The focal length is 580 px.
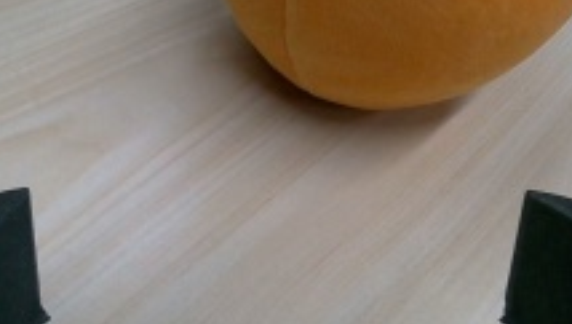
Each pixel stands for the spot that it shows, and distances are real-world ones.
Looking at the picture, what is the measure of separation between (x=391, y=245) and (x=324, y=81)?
55 millimetres

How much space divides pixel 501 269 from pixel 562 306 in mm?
106

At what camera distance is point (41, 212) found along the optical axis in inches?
6.34

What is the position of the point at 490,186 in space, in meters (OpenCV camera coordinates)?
(0.071, 0.009, 0.214)

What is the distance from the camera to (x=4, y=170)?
16.8cm

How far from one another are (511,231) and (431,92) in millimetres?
56

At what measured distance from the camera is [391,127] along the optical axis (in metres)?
0.22

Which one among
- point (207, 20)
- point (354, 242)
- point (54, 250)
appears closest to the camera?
point (54, 250)

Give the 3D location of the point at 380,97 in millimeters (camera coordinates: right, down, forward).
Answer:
(29, -20, 189)

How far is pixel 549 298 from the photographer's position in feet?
0.29

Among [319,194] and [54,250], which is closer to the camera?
[54,250]

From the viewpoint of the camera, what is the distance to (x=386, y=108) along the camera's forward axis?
19.9 cm

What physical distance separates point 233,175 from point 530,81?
5.90 inches

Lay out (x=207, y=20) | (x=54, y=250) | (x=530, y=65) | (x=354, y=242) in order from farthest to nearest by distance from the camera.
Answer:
1. (x=530, y=65)
2. (x=207, y=20)
3. (x=354, y=242)
4. (x=54, y=250)

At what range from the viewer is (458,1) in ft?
0.52

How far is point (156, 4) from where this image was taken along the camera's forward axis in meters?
0.24

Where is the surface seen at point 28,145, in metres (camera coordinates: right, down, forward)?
(-0.082, -0.005, 0.176)

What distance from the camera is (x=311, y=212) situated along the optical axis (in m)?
0.18

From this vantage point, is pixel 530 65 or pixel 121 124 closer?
pixel 121 124

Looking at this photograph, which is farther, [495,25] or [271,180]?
[271,180]

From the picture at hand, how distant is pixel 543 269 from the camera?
0.298ft

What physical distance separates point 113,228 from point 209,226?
1.12 inches

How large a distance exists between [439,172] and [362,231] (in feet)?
0.14
